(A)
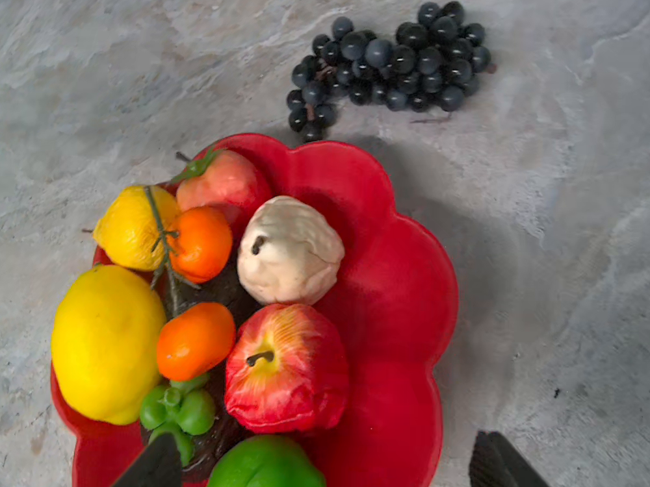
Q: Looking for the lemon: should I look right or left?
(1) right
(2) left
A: (2)
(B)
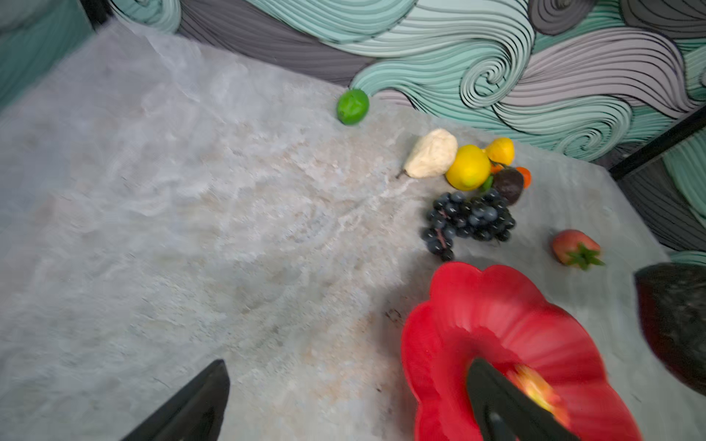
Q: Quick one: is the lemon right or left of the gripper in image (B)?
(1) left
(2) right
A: (2)
